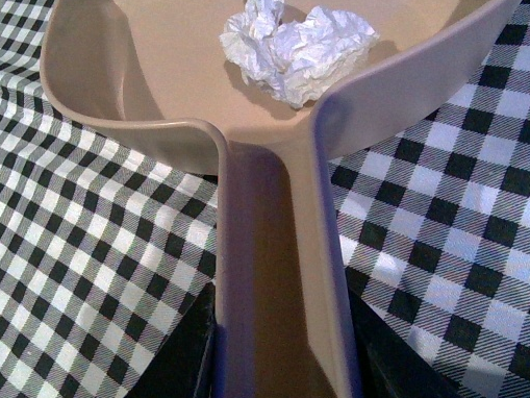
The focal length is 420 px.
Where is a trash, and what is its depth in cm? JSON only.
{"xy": [299, 43], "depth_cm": 17.5}
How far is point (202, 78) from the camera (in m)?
0.21
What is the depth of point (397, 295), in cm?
15.5
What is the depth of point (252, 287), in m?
0.10
